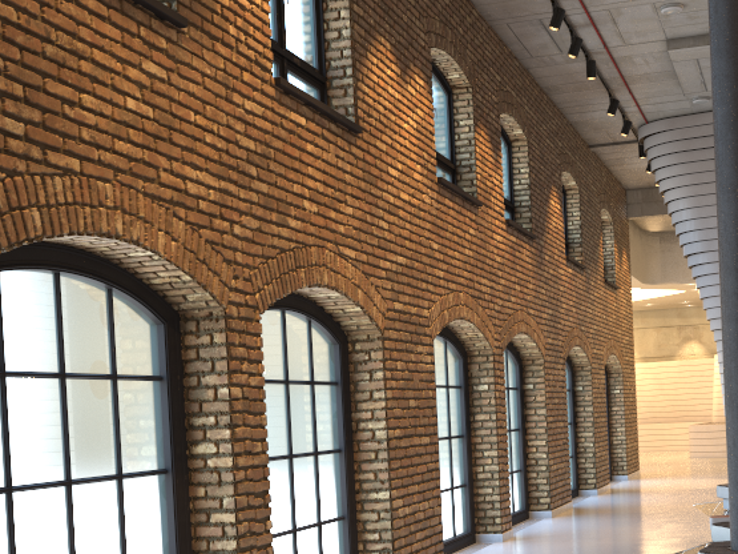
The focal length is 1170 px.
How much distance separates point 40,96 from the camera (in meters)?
5.82

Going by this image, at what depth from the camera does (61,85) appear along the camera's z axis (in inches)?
236

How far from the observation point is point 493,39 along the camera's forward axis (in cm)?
1475

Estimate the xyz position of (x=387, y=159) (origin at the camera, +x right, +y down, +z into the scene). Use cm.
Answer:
(17, -101, 1053)

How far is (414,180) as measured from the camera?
11268mm

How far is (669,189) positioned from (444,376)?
8141 mm

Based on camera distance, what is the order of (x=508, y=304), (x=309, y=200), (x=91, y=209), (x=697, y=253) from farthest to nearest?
1. (x=697, y=253)
2. (x=508, y=304)
3. (x=309, y=200)
4. (x=91, y=209)

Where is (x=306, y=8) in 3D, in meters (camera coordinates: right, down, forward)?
(-0.48, -2.11, 9.84)

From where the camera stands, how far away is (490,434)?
13.5 m

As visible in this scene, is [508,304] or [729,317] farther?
[508,304]

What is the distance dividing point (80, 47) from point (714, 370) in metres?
29.9

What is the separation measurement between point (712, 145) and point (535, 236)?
463 cm

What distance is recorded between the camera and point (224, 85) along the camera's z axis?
7.69 m

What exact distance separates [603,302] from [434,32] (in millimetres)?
10324

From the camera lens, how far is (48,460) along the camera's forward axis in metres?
6.15

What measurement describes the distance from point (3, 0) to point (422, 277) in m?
6.05

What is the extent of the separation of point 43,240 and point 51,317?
434mm

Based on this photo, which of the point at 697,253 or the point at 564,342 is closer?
the point at 564,342

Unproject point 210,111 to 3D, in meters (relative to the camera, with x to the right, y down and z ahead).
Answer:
(-0.95, -0.99, 7.45)

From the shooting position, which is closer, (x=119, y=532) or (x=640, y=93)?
(x=119, y=532)

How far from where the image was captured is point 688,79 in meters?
16.6

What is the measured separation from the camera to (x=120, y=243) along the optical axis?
21.0 ft

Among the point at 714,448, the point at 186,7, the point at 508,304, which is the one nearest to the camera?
the point at 186,7
